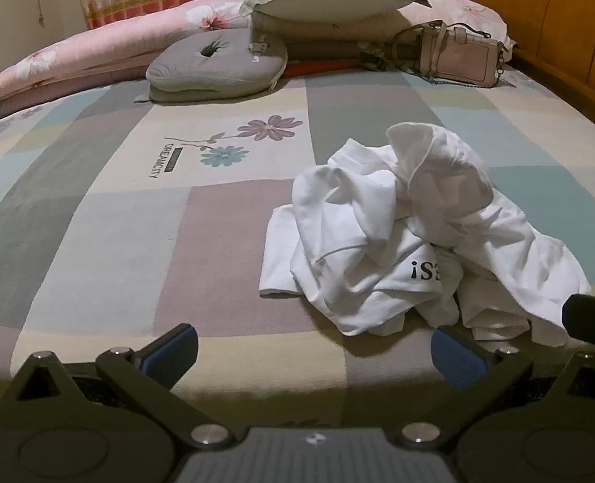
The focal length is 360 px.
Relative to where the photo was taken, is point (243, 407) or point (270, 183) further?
point (270, 183)

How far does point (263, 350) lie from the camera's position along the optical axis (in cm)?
28.5

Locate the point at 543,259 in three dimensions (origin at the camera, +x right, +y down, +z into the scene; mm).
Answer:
(231, 17, 282)

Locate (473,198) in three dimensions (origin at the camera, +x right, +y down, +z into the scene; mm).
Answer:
(115, -28, 216)

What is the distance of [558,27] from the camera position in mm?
716

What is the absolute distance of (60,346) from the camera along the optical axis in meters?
0.29

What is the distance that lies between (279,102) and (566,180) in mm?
543

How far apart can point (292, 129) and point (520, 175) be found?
0.37 metres

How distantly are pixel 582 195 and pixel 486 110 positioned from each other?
315mm

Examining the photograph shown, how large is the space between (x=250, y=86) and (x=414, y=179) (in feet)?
1.90

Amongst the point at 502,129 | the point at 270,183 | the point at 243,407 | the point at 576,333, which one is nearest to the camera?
the point at 576,333

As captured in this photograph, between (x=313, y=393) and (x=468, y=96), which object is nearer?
(x=313, y=393)

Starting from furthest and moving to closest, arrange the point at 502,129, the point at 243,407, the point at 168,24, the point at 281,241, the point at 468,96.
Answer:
the point at 168,24, the point at 468,96, the point at 502,129, the point at 281,241, the point at 243,407

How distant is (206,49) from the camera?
76.6cm

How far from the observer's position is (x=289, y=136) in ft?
1.84

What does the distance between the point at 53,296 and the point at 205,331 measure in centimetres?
19.7

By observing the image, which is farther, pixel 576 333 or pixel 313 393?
pixel 313 393

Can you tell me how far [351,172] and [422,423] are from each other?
22.8cm

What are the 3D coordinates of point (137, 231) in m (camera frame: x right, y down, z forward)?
(-0.194, -0.013, 0.406)

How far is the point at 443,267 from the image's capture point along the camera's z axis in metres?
0.28

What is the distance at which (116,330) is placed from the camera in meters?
0.30

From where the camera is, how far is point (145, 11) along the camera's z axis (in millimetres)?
2049

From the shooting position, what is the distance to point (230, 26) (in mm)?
830
